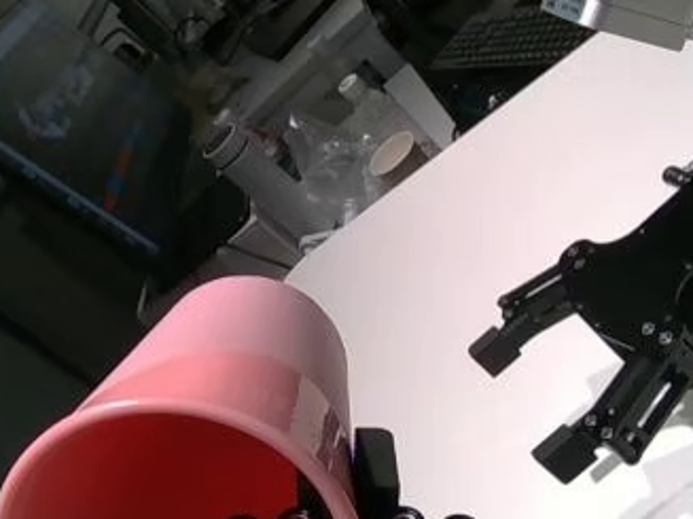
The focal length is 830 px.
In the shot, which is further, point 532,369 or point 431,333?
point 431,333

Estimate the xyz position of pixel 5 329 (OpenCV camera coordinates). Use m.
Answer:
(-0.569, 0.116, 1.359)

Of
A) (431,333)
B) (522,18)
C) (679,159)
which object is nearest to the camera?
(679,159)

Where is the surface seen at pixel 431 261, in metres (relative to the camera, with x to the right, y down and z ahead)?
(0.070, 0.001, 0.700)

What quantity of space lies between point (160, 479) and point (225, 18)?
2.050 m

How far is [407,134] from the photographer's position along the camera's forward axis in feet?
3.616

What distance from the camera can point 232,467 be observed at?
20.7 cm

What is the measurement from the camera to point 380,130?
45.42 inches

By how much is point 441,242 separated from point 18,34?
865mm

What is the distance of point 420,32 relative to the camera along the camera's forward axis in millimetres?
2967

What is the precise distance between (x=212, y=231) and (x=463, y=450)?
822 mm

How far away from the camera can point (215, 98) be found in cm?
167.3

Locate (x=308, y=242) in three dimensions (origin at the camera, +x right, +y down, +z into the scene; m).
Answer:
(-0.058, -0.026, 1.233)

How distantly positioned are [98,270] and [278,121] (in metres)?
0.425

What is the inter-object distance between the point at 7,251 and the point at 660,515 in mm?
1333

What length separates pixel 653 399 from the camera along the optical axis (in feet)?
1.070

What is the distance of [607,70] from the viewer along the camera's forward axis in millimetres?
692

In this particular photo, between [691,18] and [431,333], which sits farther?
[431,333]

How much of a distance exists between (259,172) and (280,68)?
1.613 ft

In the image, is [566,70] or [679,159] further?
[566,70]

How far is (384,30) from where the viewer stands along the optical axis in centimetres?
147.9

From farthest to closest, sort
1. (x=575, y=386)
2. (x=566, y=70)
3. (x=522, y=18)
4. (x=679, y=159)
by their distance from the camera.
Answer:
(x=522, y=18) > (x=566, y=70) > (x=679, y=159) > (x=575, y=386)

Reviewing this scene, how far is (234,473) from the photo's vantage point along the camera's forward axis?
0.206 metres
